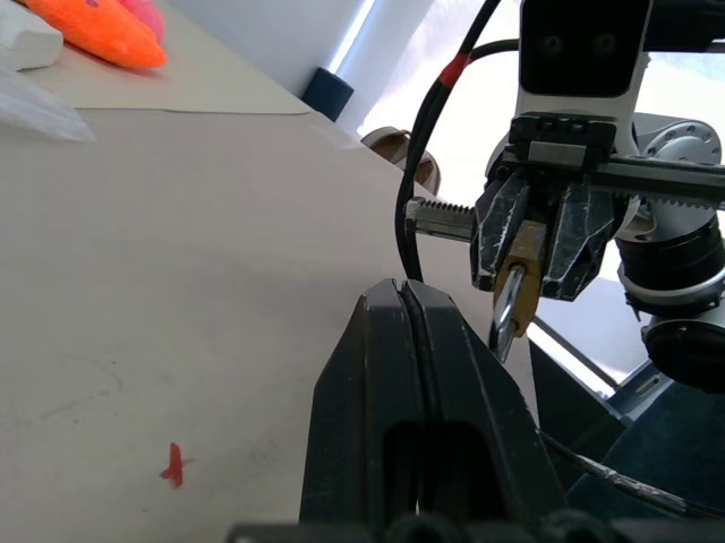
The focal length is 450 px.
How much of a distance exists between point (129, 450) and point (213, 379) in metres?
0.046

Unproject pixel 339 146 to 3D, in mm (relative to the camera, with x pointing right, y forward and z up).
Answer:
(-32, 618, 175)

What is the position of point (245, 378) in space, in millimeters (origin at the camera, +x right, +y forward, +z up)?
(-51, 196, -47)

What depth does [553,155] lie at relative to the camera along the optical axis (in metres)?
0.155

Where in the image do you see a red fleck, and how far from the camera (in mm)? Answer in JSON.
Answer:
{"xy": [172, 464], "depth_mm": 148}

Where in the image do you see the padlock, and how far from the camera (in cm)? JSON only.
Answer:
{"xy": [528, 251], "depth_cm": 12.0}

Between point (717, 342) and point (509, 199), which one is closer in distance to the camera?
point (509, 199)

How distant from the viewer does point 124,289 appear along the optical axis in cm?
19.8

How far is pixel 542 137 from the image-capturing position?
15.6 cm

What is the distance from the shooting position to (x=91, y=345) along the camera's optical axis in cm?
16.7

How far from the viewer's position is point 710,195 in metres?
0.141

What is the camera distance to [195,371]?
18.5 cm

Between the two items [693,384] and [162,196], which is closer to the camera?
[162,196]

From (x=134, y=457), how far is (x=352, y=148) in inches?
22.04

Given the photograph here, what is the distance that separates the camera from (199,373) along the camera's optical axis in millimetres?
185

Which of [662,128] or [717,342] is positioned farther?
[717,342]

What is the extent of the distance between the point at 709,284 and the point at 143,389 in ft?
1.092

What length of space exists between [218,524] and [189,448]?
1.11 inches

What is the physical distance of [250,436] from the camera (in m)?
0.174
